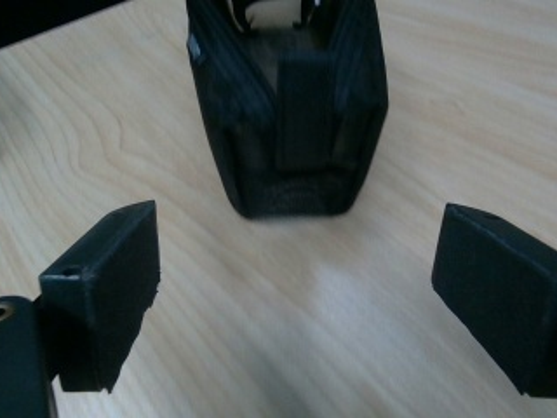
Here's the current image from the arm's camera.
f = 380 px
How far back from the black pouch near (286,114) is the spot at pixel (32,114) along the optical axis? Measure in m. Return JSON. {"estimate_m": 0.119}
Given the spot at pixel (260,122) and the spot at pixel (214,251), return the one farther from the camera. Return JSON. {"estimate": "spot at pixel (214,251)"}
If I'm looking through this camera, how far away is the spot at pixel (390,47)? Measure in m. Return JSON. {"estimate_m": 0.280}
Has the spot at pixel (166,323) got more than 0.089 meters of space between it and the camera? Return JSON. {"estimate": true}
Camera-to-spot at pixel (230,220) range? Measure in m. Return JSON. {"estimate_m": 0.184}
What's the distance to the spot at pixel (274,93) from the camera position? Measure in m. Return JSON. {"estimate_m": 0.137}
